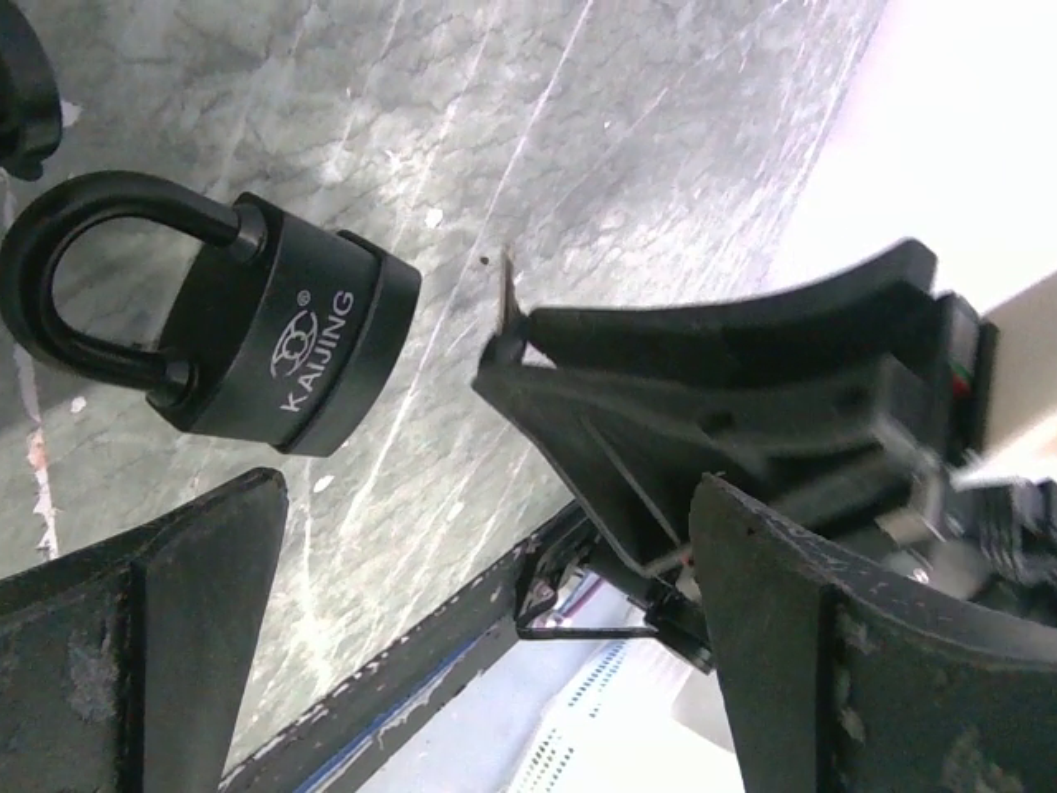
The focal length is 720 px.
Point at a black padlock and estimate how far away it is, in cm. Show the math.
Position in the image: (266, 367)
Edge pixels: (9, 231), (385, 379)
Apparent size = √((385 - 9)² + (379 - 231)²) = 404 px
Real size ≈ 8.7 cm
Depth = focal length · real size / apparent size = 720 · 8.7 / 404 = 15.5 cm
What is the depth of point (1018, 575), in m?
0.175
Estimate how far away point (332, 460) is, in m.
0.240
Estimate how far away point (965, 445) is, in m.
0.156
